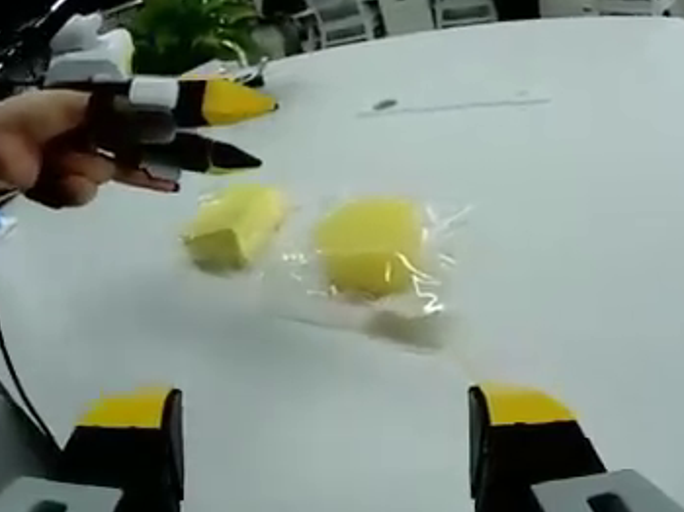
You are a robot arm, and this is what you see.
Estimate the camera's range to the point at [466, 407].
The distance from the camera to the point at [466, 407] is 21.0 centimeters.
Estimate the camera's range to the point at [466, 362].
The distance from the camera to the point at [466, 362] is 23.2 centimeters.
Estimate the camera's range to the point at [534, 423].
The distance from the camera to the point at [534, 423] is 8.3 centimeters.
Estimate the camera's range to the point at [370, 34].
The distance from the camera to the point at [370, 34] is 302.8 centimeters.
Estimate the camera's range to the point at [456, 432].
The distance from the camera to the point at [456, 432] is 20.0 centimeters.
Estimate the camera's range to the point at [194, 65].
The distance from the camera to the point at [194, 65] is 74.2 centimeters.
